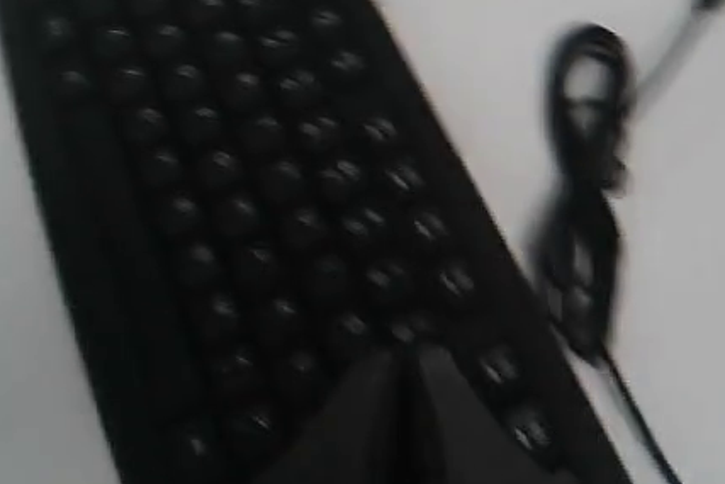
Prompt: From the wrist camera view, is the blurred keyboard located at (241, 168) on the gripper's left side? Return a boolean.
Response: true

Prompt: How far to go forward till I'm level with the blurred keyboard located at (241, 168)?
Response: about 6.9 in

